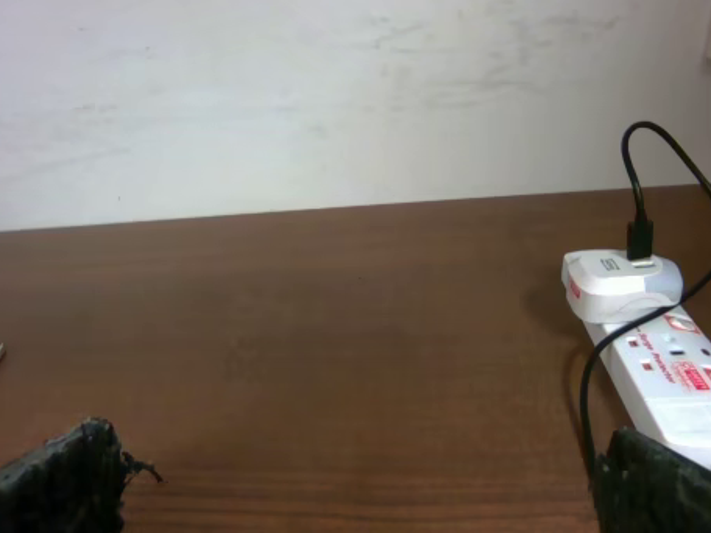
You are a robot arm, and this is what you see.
distance from camera to the surface at x=384, y=94 (cm) ... 56
the surface at x=321, y=376 camera range (cm) ... 36
the surface at x=548, y=371 depth (from camera) (cm) ... 34
depth at the surface at x=258, y=385 (cm) ... 36
the surface at x=443, y=89 distance to camera (cm) ... 55
the surface at x=616, y=314 → the surface at x=321, y=376 length (cm) ... 21
the surface at x=340, y=86 range from camera (cm) ... 56
